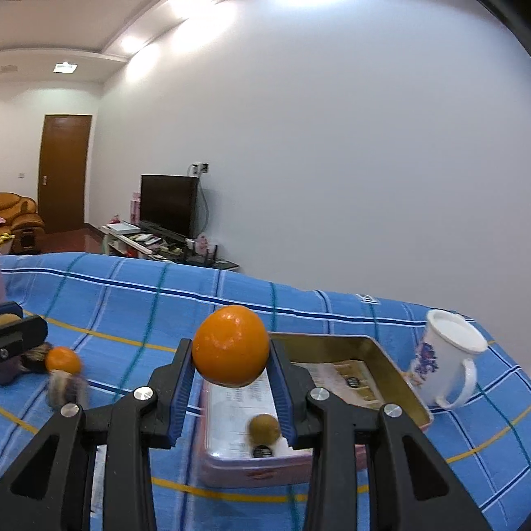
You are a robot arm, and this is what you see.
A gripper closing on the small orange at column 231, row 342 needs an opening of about 3 centimetres.
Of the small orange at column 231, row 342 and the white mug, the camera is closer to the small orange.
